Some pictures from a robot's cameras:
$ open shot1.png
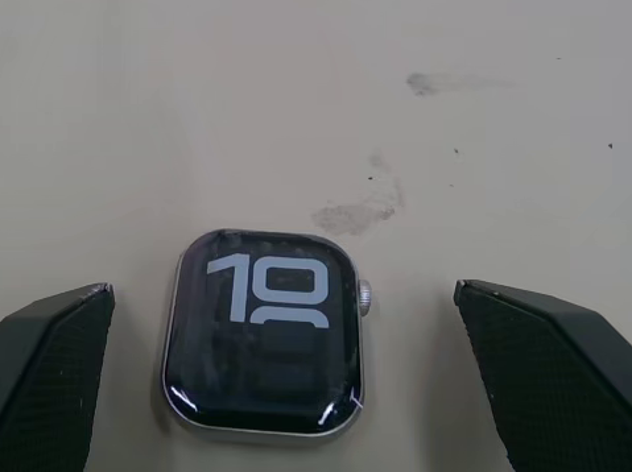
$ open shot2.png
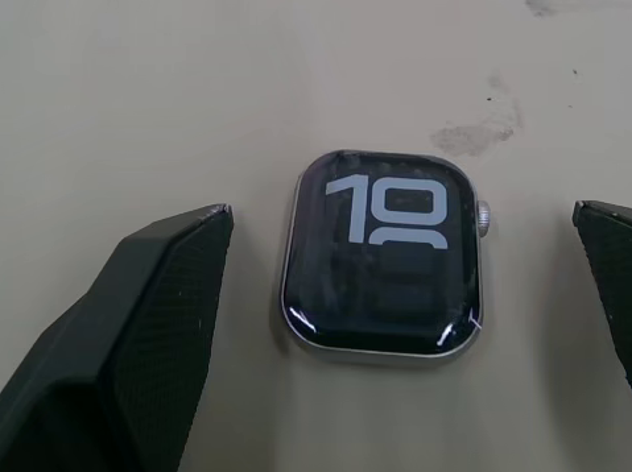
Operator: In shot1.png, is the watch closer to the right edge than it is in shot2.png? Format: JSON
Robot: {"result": "no"}
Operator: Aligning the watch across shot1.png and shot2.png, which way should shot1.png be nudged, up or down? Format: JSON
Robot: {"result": "up"}
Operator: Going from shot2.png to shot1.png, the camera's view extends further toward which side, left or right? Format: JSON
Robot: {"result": "right"}
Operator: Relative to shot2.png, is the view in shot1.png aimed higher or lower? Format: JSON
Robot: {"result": "higher"}
